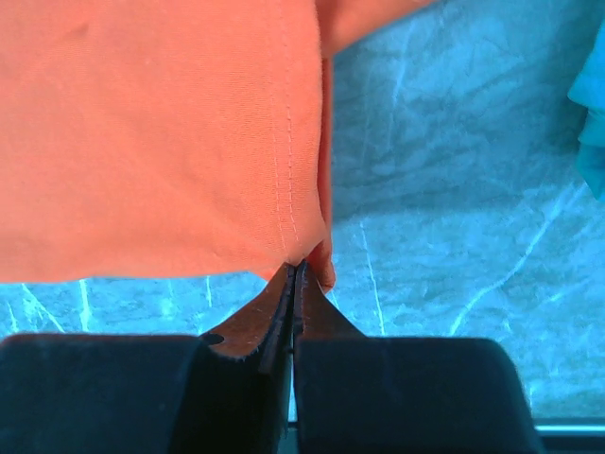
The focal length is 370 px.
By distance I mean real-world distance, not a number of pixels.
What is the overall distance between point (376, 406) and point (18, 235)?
23.1 cm

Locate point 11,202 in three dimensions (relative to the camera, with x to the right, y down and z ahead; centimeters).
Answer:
(-15.1, -1.1, 18.6)

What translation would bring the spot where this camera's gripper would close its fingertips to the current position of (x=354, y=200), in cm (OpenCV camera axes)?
(2.6, -3.0, 2.2)

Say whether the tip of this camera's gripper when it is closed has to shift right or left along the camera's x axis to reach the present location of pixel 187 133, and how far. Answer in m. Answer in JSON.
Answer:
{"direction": "left", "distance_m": 0.046}

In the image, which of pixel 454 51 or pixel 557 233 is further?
pixel 557 233

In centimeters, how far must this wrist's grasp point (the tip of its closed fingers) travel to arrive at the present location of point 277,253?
2.7

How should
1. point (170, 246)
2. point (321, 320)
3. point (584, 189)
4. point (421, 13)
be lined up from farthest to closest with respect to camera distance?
point (170, 246) > point (584, 189) > point (421, 13) > point (321, 320)

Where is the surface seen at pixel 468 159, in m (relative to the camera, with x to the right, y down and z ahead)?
(0.067, -0.028, 0.157)

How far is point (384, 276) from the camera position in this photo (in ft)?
0.637

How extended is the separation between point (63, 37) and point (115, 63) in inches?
0.86

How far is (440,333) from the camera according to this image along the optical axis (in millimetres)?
213

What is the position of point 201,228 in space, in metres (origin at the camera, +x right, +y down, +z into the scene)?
(-0.052, 0.002, 0.180)

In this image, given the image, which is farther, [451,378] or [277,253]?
[277,253]

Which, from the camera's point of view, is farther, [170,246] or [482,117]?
[170,246]

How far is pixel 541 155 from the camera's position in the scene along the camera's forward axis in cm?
15.3

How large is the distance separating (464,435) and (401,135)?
139 mm

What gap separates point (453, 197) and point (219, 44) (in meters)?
0.116

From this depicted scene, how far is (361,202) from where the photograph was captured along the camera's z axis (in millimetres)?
172

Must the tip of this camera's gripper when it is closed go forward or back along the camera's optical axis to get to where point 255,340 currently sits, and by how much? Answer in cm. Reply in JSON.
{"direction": "back", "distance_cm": 7.5}

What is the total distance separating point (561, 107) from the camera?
14.2cm

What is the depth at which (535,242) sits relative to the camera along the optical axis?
0.575ft

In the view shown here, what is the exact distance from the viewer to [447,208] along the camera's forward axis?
0.170 metres

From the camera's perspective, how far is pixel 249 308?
96 mm

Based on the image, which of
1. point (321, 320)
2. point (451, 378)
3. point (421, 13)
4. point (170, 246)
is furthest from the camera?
point (170, 246)

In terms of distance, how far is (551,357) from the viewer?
0.708 feet

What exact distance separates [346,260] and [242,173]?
0.069 meters

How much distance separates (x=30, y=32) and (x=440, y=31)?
156 mm
